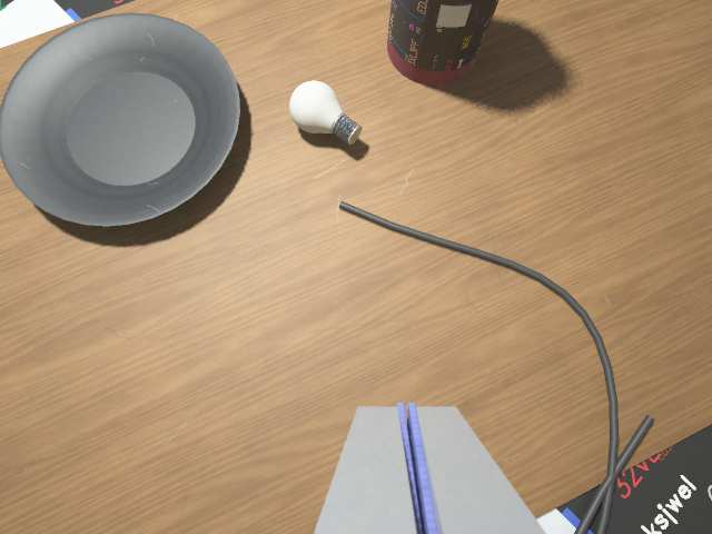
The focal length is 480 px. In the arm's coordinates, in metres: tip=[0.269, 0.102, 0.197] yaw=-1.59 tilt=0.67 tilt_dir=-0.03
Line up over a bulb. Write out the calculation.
Bulb: at (322, 111)
Spot straight below the gripper: (368, 407)
Error right in the picture: about -0.027 m
Error up in the picture: about 0.169 m
Picture right, in the arm's axes = (cos(yaw), sin(yaw)) = (cos(-1.59), sin(-1.59)) = (-0.019, -1.000)
Picture up, in the arm's axes = (-sin(yaw), cos(yaw)) = (1.000, -0.019)
Move = error right * picture right + error up * picture up = -0.027 * (-0.019, -1.000) + 0.169 * (1.000, -0.019) = (0.170, 0.024) m
Target = tip + move = (0.269, 0.102) + (0.170, 0.024) = (0.439, 0.126) m
Distance to move = sqrt(0.170^2 + 0.024^2) = 0.172 m
Lined up before moving (within 0.02 m)? 0.172 >= 0.02, so no
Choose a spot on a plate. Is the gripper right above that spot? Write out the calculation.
Plate: at (118, 119)
Spot straight below the gripper: (368, 407)
Error right in the picture: about -0.158 m
Error up in the picture: about 0.176 m
Picture right, in the arm's axes = (cos(yaw), sin(yaw)) = (cos(-1.59), sin(-1.59)) = (-0.019, -1.000)
Picture up, in the arm's axes = (-sin(yaw), cos(yaw)) = (1.000, -0.019)
Move = error right * picture right + error up * picture up = -0.158 * (-0.019, -1.000) + 0.176 * (1.000, -0.019) = (0.179, 0.155) m
Target = tip + move = (0.269, 0.102) + (0.179, 0.155) = (0.448, 0.257) m
Distance to move = sqrt(0.179^2 + 0.155^2) = 0.237 m
Lined up (within 0.02 m)? 0.237 >= 0.02, so no
